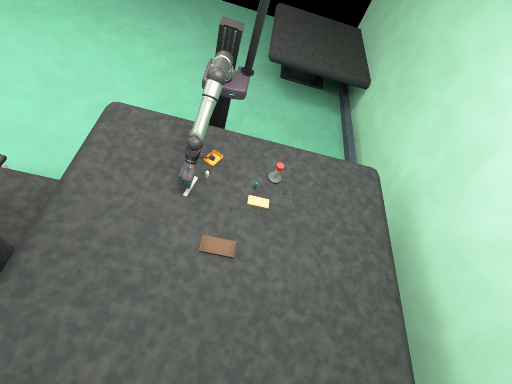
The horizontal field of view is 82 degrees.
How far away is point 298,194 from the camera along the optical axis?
173.0cm

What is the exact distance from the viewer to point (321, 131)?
135.36 inches

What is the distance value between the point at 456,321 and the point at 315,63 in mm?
2728

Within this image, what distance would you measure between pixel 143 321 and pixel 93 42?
11.156 feet

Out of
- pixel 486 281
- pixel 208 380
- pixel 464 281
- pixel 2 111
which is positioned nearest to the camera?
pixel 208 380

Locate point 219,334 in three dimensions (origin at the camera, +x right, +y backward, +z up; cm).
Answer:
(-15.2, -122.1, -59.5)

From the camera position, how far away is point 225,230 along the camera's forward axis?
4.884ft

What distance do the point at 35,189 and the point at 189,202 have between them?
35.24 inches

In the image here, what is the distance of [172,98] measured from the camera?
314.5 centimetres

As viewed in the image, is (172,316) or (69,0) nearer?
(172,316)

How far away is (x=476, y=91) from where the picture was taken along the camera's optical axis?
5.946 ft

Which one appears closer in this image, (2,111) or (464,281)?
(464,281)

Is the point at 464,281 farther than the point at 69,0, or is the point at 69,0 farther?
the point at 69,0

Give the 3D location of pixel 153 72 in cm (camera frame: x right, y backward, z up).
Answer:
(-115.7, -330.0, 134.9)

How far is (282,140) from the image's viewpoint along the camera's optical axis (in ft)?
10.489

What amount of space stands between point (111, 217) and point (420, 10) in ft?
10.077

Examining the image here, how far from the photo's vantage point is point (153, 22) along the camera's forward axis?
383.2cm

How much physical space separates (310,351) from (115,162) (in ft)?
4.360

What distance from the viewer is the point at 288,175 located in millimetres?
1793

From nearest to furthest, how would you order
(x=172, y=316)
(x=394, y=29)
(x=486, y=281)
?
1. (x=172, y=316)
2. (x=486, y=281)
3. (x=394, y=29)

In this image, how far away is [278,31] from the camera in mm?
3433

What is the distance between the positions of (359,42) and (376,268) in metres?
3.292

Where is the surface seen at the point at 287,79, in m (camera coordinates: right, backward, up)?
(0.412, -3.820, 1.470)
